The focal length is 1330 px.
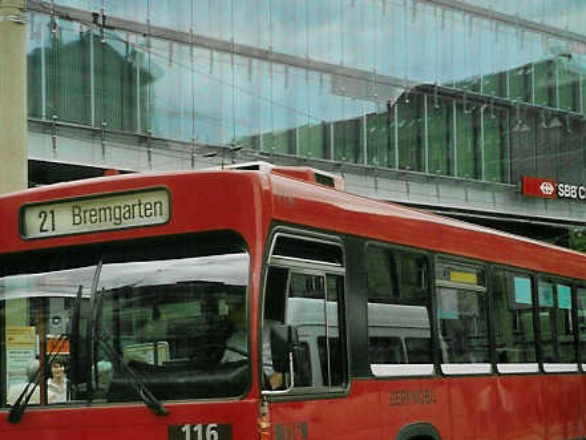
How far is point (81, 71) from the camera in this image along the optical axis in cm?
3093

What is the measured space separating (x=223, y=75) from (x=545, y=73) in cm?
1434

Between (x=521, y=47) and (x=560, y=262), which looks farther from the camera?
(x=521, y=47)

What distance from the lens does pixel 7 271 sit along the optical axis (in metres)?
8.96

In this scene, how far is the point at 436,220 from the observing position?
11.3 metres

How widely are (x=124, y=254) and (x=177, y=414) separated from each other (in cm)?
111

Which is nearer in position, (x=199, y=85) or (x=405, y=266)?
(x=405, y=266)

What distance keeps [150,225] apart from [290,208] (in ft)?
3.05

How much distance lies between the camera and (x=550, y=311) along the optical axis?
542 inches

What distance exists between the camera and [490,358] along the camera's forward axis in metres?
11.9

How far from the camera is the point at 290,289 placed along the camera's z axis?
8571 mm

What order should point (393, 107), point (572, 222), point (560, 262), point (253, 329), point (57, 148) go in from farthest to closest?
point (572, 222) → point (393, 107) → point (57, 148) → point (560, 262) → point (253, 329)

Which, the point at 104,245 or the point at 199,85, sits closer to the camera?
the point at 104,245

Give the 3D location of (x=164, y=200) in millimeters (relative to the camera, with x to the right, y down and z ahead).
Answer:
(-825, -127, 8506)

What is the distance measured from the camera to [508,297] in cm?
1261

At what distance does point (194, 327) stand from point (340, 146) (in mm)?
28061

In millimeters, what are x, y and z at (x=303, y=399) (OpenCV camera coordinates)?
(68, 1154, 8535)

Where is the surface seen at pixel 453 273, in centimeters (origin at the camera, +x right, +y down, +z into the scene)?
(137, 46, 1141)

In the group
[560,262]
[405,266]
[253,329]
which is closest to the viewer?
[253,329]

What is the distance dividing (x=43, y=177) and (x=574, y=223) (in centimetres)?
2214

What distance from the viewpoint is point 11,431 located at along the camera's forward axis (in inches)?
341

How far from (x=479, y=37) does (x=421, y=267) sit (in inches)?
1232

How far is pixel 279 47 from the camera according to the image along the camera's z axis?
35.1 metres
